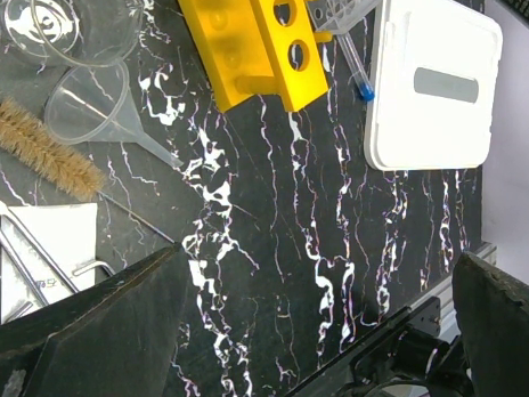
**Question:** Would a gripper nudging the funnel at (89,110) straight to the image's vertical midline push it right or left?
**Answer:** Right

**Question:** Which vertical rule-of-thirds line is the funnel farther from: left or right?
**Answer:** Right

